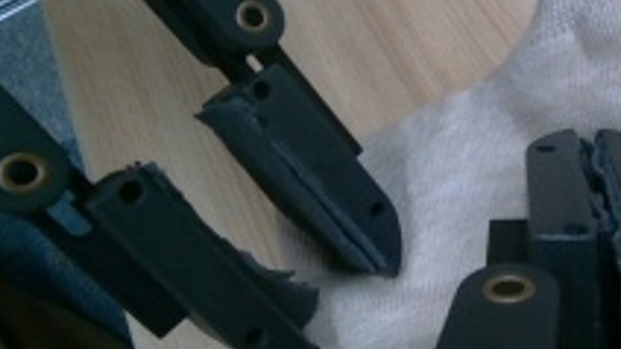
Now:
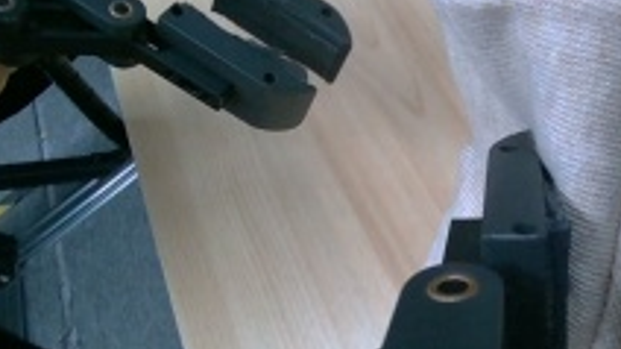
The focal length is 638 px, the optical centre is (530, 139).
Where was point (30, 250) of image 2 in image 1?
out of view
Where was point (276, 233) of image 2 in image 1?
out of view
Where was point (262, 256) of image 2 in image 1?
hidden
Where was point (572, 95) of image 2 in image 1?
moved
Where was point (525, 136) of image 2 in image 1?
on the gripper
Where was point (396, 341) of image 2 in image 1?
on the gripper
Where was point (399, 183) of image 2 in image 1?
out of view
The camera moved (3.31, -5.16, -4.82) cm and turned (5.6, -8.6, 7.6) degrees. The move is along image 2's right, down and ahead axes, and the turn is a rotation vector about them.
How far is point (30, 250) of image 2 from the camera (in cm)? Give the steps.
In image 1: out of view, so can't triangulate
Estimated depth ~ 126.1 cm
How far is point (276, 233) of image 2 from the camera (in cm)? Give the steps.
In image 1: out of view, so can't triangulate
Estimated depth ~ 24.8 cm
